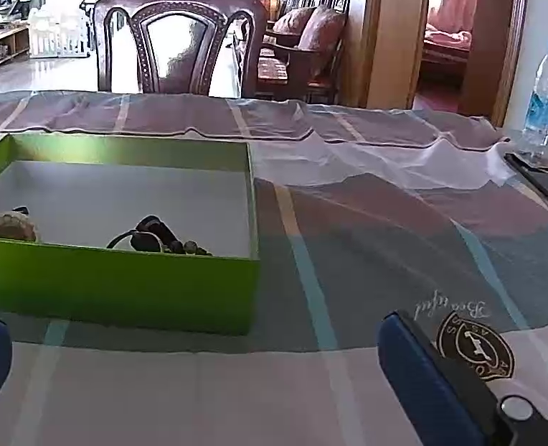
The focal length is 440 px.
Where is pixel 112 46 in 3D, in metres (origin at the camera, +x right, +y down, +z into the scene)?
(-0.409, -0.458, 1.022)

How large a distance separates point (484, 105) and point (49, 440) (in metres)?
3.41

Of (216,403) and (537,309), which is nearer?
(216,403)

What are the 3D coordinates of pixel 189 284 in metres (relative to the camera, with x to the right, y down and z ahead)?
(-0.057, 0.043, 0.299)

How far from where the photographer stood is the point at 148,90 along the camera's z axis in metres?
1.07

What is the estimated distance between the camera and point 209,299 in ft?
1.01

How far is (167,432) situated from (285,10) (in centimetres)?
417.8

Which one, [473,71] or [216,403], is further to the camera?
[473,71]

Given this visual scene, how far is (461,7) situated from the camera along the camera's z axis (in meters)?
5.17

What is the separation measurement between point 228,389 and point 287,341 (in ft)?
0.21

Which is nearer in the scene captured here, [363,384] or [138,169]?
[363,384]

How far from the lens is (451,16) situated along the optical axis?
5.21 meters

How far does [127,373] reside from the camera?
28.3cm

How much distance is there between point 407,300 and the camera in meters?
0.39

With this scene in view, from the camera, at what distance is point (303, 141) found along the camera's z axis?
68.3cm

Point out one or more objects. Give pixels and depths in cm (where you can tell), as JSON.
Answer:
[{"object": "green open box", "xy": [88, 281], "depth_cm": 29.1}, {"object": "brownish beaded bracelet", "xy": [8, 225]}, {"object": "water bottle", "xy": [540, 101]}, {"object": "wooden chair", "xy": [179, 39], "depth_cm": 103.4}]

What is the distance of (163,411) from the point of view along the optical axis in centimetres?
26.3

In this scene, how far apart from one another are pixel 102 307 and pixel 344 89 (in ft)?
8.12
